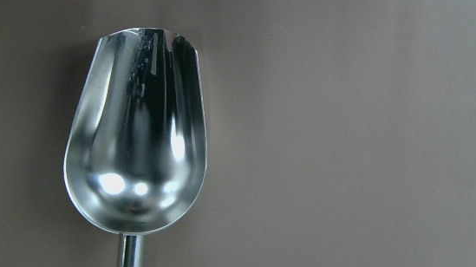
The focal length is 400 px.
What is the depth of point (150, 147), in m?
0.291
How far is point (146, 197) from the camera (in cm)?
28.9
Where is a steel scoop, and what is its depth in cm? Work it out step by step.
Position in the image: (135, 165)
Edge pixels: (65, 154), (199, 188)
Apparent size = sqrt((199 - 65)^2 + (188 - 154)^2) = 138 px
Physical size: about 9.7 cm
Depth = focal length * physical size / apparent size = 400 * 9.7 / 138 = 28.1 cm
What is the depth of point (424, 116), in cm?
33.9
